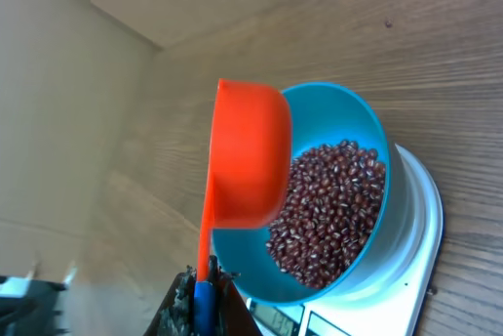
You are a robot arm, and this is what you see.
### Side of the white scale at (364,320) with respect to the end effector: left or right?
Right

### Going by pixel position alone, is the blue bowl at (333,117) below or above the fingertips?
Above

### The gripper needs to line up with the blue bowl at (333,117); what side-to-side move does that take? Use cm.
Right by 9.9 centimetres

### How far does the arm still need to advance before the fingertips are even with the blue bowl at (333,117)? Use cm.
About 18.6 centimetres

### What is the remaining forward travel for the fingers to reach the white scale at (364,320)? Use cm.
About 9.8 centimetres

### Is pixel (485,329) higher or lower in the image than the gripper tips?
Lower

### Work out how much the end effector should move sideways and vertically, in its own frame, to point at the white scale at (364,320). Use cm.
Right by 11.3 centimetres / down by 12.7 centimetres

